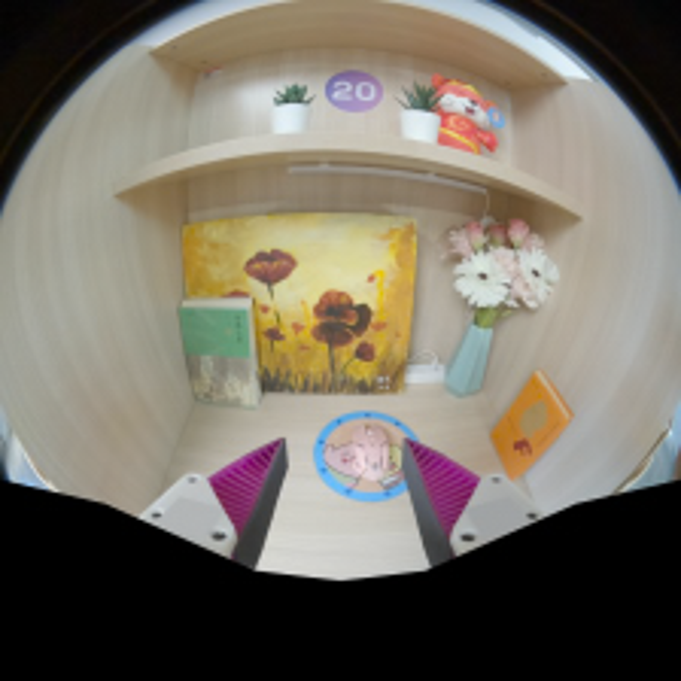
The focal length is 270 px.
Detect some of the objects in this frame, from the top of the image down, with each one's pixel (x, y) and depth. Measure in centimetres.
pink and white flower: [518, 229]; 37.4 cm
pink and white flower: [475, 232]; 41.9 cm
pink and white flower: [497, 235]; 43.2 cm
pink and white flower: [457, 241]; 46.3 cm
pink and white flower: [533, 241]; 38.3 cm
pink and white flower: [506, 256]; 40.4 cm
yellow flower painting: [332, 293]; 52.6 cm
pink and white flower: [521, 293]; 40.2 cm
green book: [217, 332]; 51.1 cm
light blue vase: [466, 372]; 55.9 cm
white power strip: [414, 372]; 66.2 cm
orange book: [539, 411]; 37.4 cm
round blue coaster: [335, 481]; 43.7 cm

